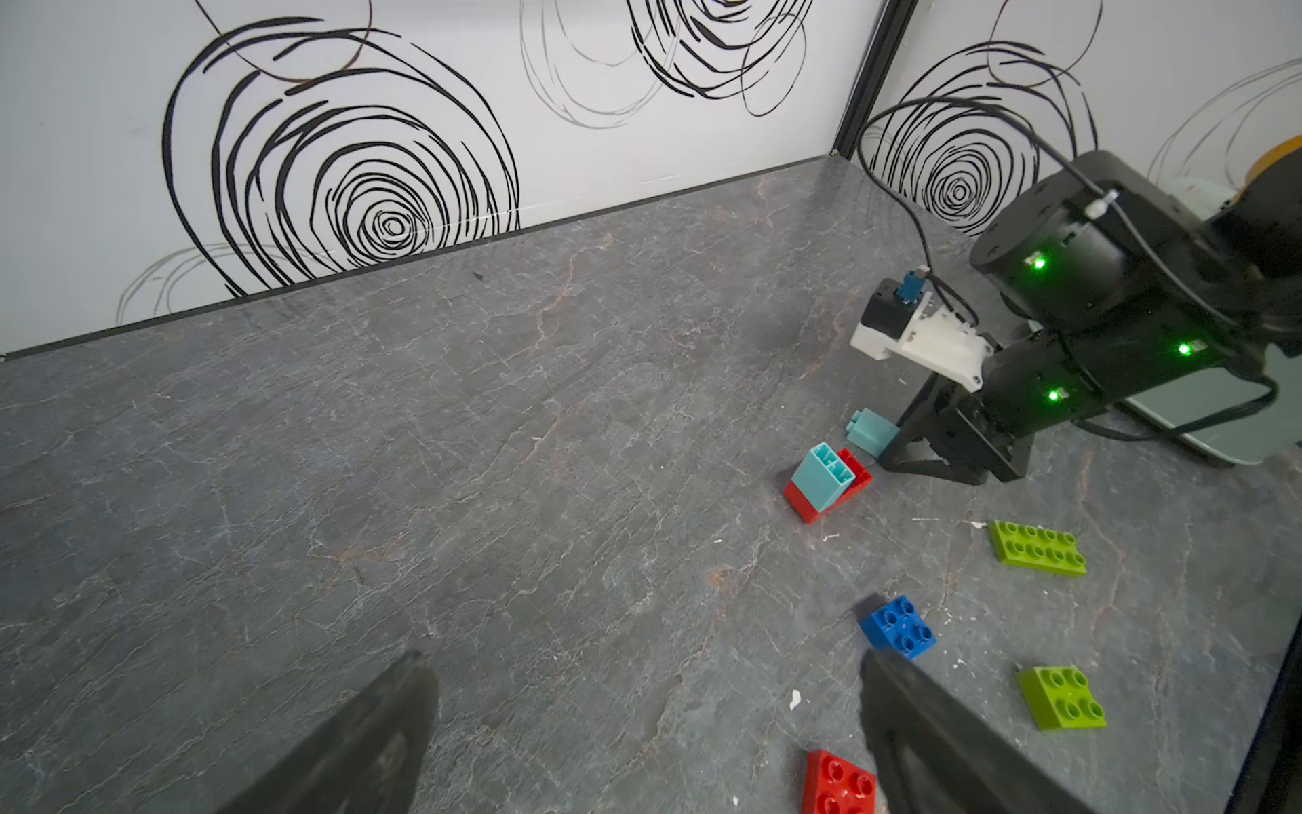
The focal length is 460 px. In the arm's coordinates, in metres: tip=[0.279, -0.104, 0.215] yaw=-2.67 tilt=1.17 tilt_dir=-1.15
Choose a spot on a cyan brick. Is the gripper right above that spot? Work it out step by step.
Cyan brick: at (821, 476)
Where the gripper would land: (604, 762)
Offset right in the picture ≈ 0.145 m
Offset up in the picture ≈ 0.152 m
Picture right, in the arm's axes = (cos(yaw), sin(yaw)) = (cos(-2.67), sin(-2.67)) = (-0.891, -0.454)
Picture up, in the arm's axes = (-sin(yaw), cos(yaw)) = (0.454, -0.891)
Move = offset right × picture right + offset up × picture up = 0.145 × (-0.891, -0.454) + 0.152 × (0.454, -0.891) = (-0.060, -0.201) m
Goal = tip + move = (0.279, -0.104) + (-0.060, -0.201) = (0.219, -0.305) m
Length of the move = √((-0.060)² + (-0.201)²) = 0.210 m
Lined up (within 0.02 m)? 0.210 ≥ 0.02, so no
